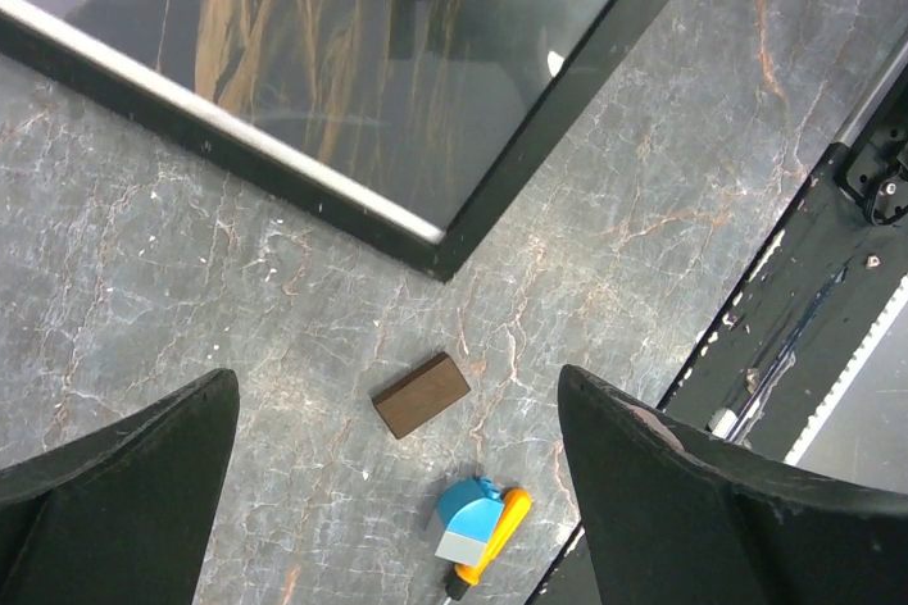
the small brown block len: 5.9 cm
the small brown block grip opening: 3.2 cm
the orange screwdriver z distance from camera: 38.5 cm
